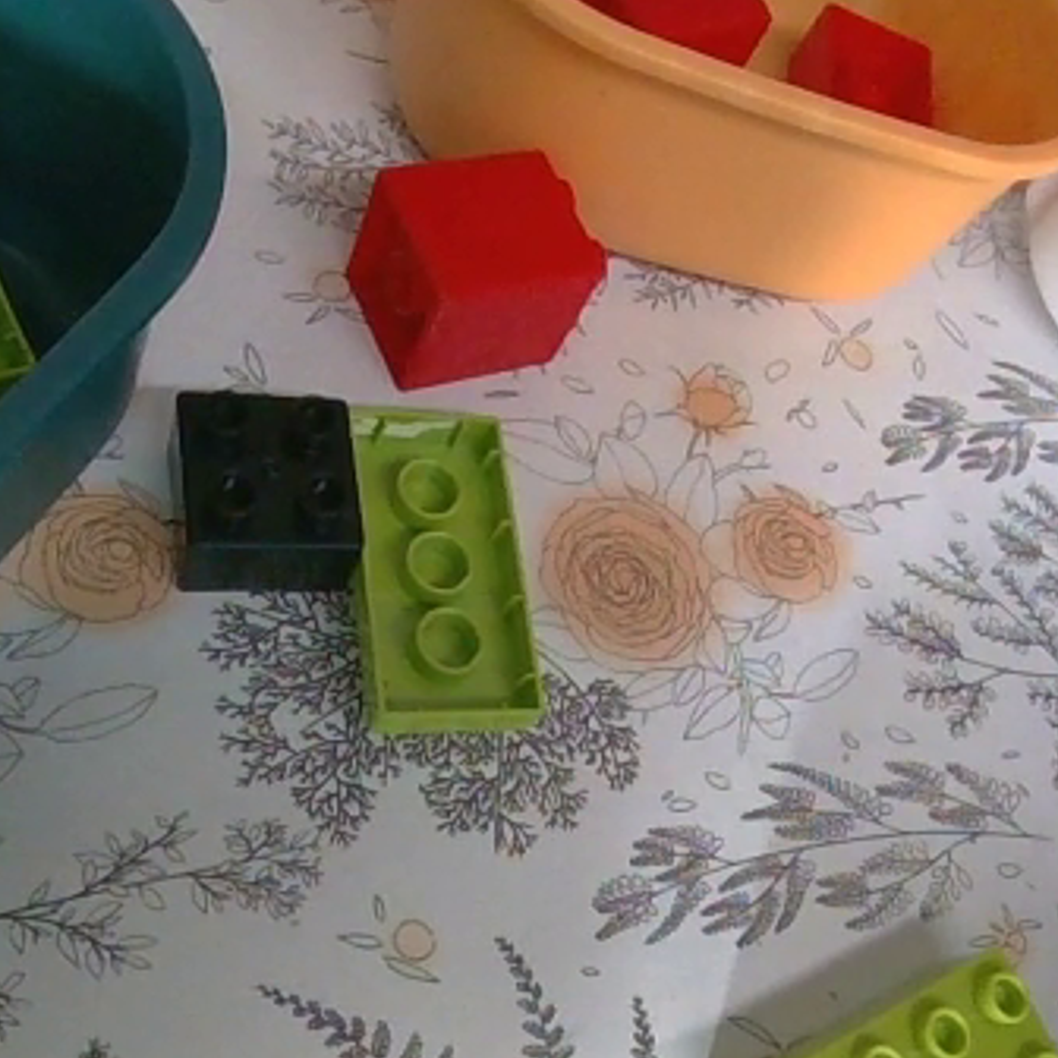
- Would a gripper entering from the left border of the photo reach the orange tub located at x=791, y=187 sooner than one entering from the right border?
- no
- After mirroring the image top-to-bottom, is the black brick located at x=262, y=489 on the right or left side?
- left
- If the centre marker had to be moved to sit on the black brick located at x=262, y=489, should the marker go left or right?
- left
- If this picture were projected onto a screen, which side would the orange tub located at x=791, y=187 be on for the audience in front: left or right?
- right
